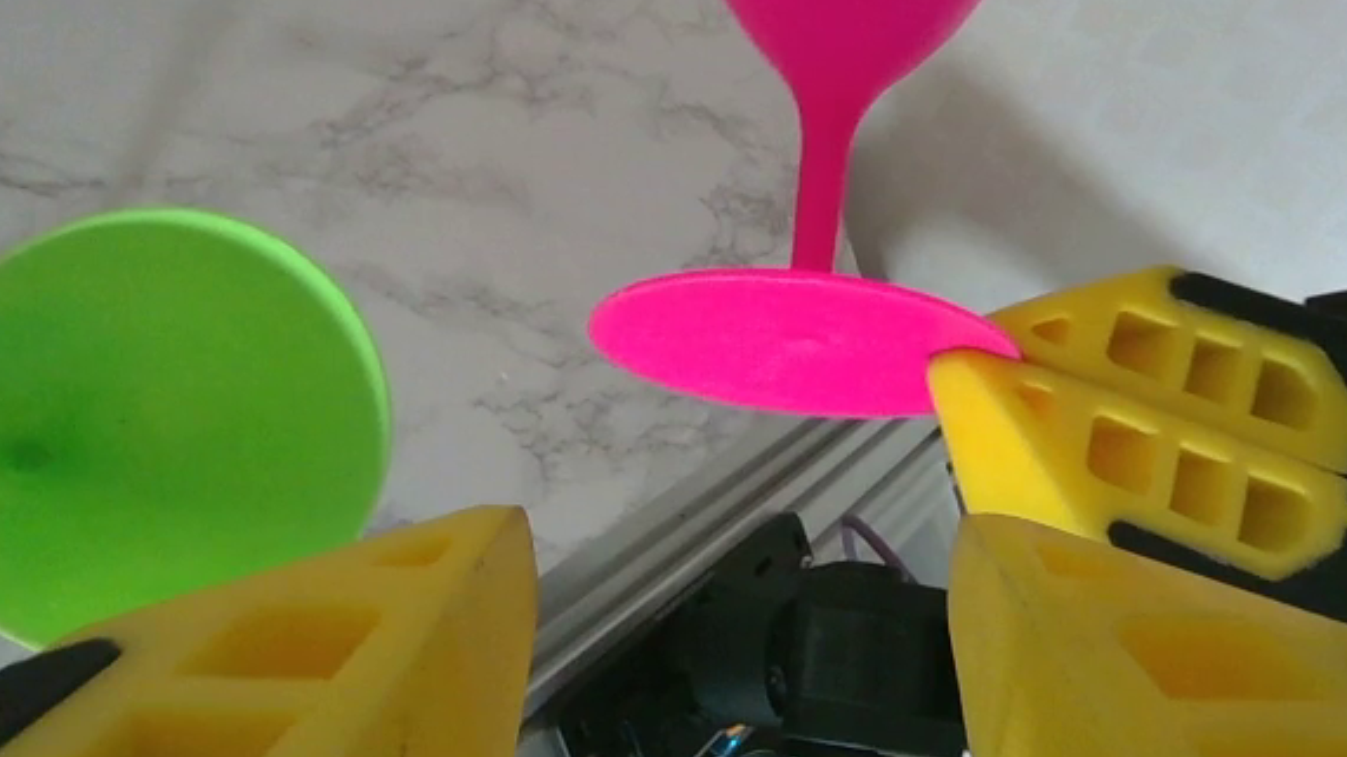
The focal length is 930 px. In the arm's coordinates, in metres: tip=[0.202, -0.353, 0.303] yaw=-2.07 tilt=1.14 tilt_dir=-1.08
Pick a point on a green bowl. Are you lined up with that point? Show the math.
Green bowl: pixel (187, 397)
Spot straight below the gripper: (194, 567)
Offset right in the picture: about -0.008 m
Offset up in the picture: about 0.033 m
Picture right, in the arm's axes = (cos(yaw), sin(yaw)) = (cos(-2.07), sin(-2.07)) = (-0.479, -0.878)
Picture up, in the arm's axes = (-sin(yaw), cos(yaw)) = (0.878, -0.479)
Move = offset right * picture right + offset up * picture up = -0.008 * (-0.479, -0.878) + 0.033 * (0.878, -0.479) = (0.033, -0.009) m
Target = tip + move = (0.202, -0.353) + (0.033, -0.009) = (0.235, -0.362) m
Distance to move = sqrt(0.033^2 + (-0.009)^2) = 0.034 m
Lined up (within 0.02 m)? 0.034 >= 0.02, so no
